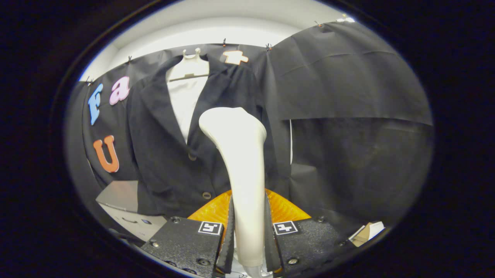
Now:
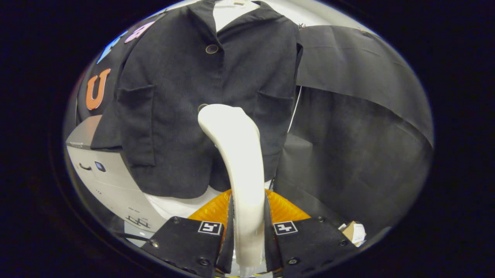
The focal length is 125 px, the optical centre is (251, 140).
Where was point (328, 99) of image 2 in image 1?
[316, 124]
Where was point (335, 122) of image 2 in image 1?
[328, 144]
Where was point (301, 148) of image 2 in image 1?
[307, 173]
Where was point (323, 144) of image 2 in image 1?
[324, 165]
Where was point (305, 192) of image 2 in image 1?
[323, 208]
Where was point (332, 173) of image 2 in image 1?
[340, 188]
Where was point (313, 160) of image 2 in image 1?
[320, 181]
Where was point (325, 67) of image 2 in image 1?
[303, 93]
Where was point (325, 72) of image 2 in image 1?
[304, 98]
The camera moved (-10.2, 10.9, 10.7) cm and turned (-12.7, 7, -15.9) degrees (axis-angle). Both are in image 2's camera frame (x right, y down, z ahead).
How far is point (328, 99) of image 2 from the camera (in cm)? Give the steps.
Match in image 1: (316, 124)
Lens distortion: too large to triangulate
Depth by eye: about 57.9 cm
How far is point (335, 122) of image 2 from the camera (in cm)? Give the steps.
Match in image 1: (328, 144)
Lens distortion: too large to triangulate
Depth by eye: about 56.8 cm
